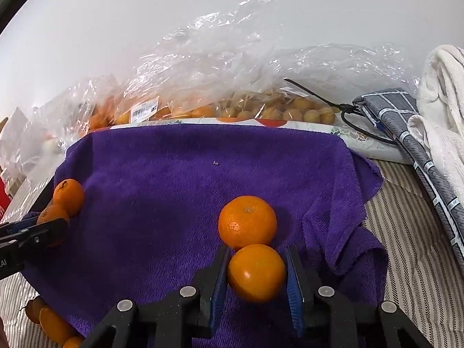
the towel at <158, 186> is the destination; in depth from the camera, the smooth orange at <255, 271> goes farther
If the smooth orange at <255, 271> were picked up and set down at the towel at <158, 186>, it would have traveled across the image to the left.
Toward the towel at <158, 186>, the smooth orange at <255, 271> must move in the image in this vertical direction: up.
